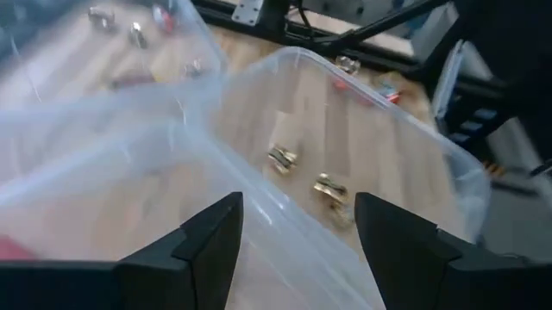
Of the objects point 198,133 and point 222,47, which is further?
point 222,47

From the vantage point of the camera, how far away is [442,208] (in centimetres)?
42.8

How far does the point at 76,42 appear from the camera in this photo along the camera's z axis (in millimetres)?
465

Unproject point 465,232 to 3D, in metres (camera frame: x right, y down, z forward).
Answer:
(0.278, 0.112, 0.409)

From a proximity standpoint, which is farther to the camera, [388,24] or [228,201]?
[388,24]

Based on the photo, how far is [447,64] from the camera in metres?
0.566

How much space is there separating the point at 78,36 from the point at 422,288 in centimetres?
60.5

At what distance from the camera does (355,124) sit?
500mm

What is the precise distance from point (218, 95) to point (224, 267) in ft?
0.687

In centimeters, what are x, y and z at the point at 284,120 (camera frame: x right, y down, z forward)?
(1.1, -6.1, 46.6)

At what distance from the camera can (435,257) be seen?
61 mm

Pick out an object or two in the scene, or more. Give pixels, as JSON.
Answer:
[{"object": "clear tub wall", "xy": [258, 207]}]

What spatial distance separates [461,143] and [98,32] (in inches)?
34.07

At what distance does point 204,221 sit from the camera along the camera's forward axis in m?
0.077

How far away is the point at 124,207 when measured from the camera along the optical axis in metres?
0.325

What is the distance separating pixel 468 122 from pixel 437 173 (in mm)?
313

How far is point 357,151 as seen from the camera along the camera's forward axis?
460 mm

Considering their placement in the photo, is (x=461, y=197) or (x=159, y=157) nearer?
(x=159, y=157)
